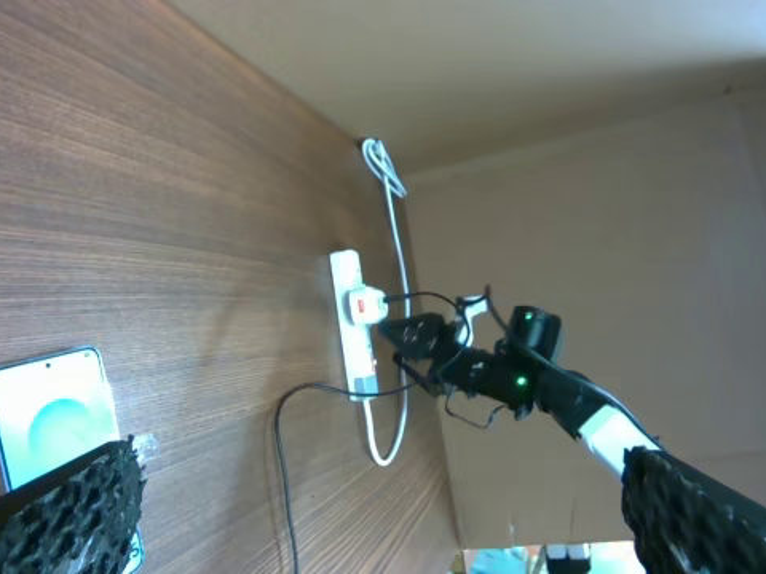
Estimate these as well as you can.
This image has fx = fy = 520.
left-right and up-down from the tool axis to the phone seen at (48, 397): 7.7 inches left and 4.4 inches down
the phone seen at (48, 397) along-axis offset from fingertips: 6.5 inches
